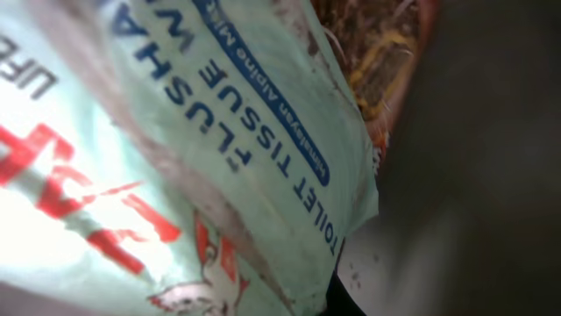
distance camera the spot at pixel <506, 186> 124 millimetres
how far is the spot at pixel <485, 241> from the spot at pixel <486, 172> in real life 31 millimetres
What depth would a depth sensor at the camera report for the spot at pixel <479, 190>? 125 millimetres
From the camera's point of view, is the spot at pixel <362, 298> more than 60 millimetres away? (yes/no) yes
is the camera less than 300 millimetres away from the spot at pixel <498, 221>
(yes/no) yes
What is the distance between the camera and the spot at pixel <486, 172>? 125 millimetres
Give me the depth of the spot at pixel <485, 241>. 126 millimetres
